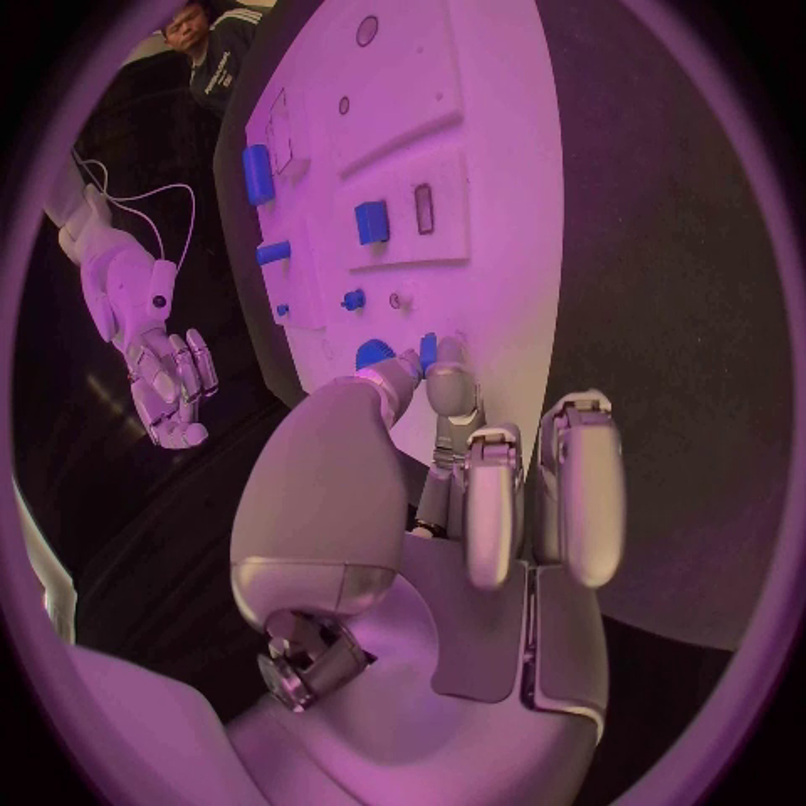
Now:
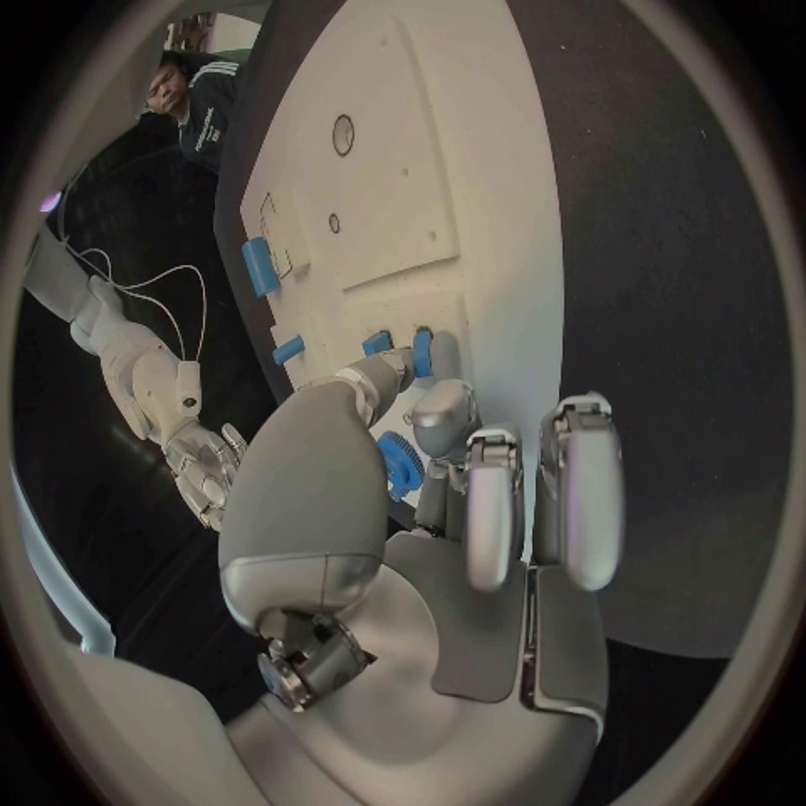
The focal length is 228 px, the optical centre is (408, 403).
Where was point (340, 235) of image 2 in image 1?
[347, 115]
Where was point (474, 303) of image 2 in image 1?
[478, 162]
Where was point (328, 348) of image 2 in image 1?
[315, 251]
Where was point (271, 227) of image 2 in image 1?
[277, 127]
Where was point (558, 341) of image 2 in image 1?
[564, 199]
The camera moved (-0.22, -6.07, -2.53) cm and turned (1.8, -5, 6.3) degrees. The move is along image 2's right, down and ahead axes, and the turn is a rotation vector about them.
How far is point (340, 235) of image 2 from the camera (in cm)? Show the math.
In image 1: (347, 115)
Lens distortion: too large to triangulate
Depth ~ 14.5 cm
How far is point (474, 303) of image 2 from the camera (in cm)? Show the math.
In image 1: (478, 162)
Lens distortion: too large to triangulate
Depth ~ 11.9 cm
